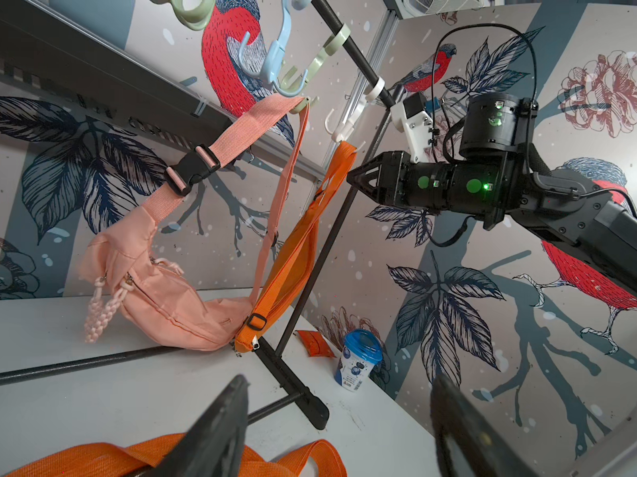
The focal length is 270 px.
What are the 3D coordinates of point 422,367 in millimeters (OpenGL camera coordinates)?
(269, -309, -677)

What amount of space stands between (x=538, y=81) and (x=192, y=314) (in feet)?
2.705

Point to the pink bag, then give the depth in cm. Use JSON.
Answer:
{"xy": [164, 298], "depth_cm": 42.0}

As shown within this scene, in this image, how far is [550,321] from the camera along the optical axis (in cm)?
52.4

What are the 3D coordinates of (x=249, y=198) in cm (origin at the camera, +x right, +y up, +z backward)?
(-19.6, 10.9, -78.9)

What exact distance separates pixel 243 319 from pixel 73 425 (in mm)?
238

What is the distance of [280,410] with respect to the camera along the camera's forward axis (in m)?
0.499

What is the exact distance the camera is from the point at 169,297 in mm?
425

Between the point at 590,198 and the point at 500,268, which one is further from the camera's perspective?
the point at 500,268

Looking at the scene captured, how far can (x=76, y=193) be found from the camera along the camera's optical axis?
20.63 inches

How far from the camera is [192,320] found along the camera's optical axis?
45.2cm

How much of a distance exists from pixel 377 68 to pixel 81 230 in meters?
0.878

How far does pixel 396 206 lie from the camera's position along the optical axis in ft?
1.121

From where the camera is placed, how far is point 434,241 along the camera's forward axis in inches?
26.42

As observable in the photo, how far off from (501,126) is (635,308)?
0.490 m

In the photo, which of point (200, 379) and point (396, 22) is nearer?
point (200, 379)

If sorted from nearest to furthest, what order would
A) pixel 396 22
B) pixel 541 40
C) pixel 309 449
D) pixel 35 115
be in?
1. pixel 309 449
2. pixel 35 115
3. pixel 541 40
4. pixel 396 22

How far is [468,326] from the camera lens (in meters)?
0.614
